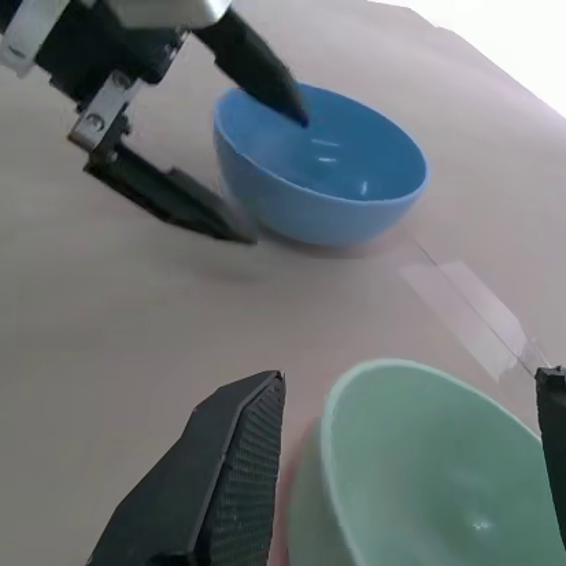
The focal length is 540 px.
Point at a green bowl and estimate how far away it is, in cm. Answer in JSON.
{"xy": [443, 513], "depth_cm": 22.4}
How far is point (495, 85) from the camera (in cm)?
74.5
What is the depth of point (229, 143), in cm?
27.9
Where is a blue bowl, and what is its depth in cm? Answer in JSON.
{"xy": [322, 163], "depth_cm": 36.8}
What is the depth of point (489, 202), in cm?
49.4
